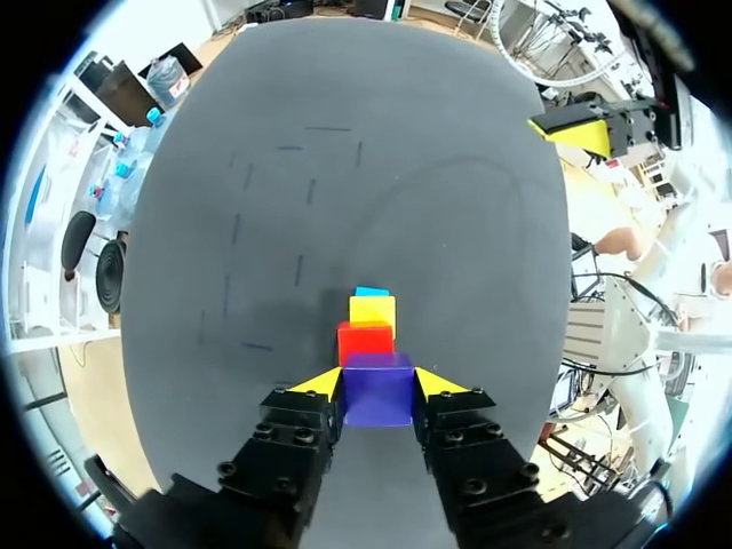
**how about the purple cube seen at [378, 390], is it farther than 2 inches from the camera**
yes

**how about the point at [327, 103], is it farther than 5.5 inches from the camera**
yes

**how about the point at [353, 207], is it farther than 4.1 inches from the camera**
yes

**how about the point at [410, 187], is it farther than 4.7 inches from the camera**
yes

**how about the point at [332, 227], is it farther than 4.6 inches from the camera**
yes

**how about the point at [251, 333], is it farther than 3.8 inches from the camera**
yes

